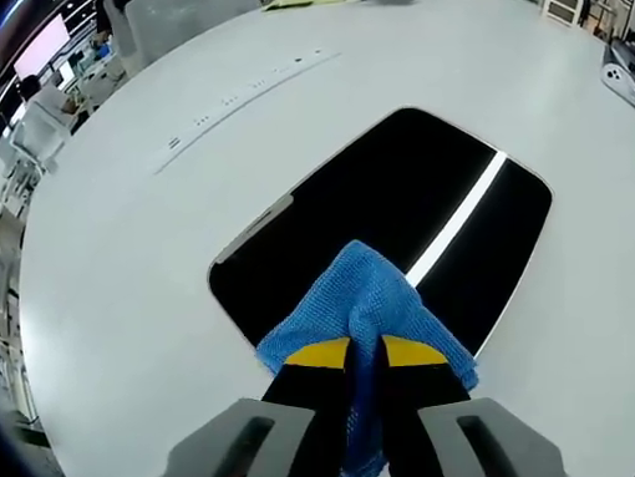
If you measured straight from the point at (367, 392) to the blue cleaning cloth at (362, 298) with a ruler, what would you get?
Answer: Looks like 4.4 cm.
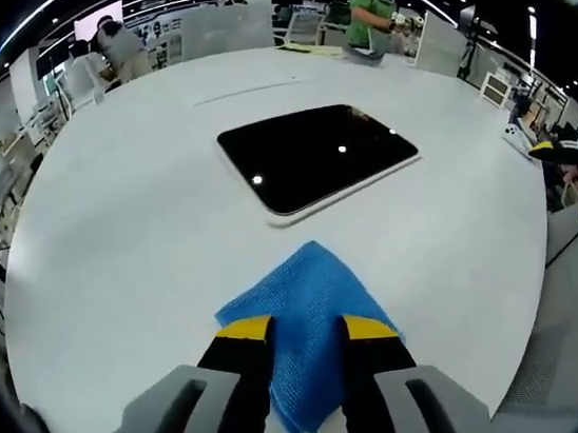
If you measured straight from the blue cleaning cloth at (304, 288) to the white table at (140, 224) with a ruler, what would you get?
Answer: Looks like 17.1 cm.
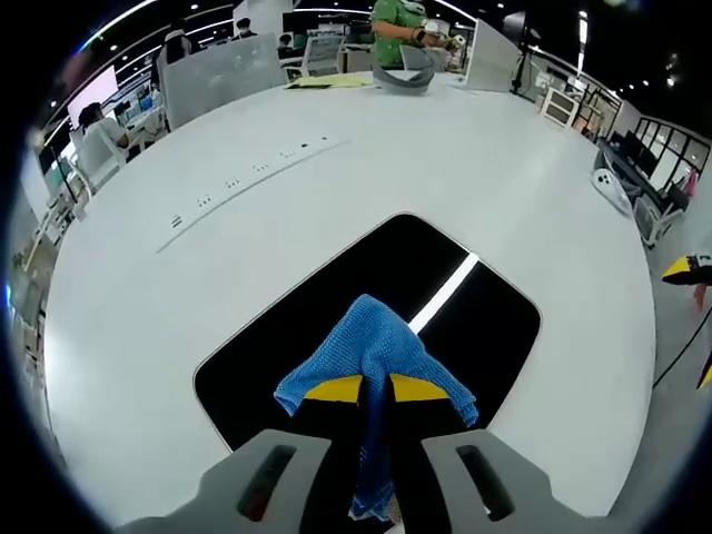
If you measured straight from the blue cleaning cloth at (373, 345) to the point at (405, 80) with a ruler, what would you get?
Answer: Looks like 65.1 cm.
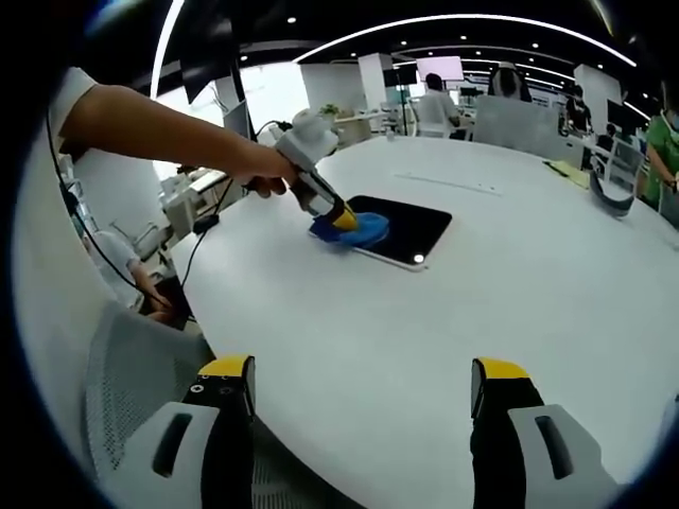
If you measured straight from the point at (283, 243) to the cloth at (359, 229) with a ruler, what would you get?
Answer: Looks like 15.4 cm.
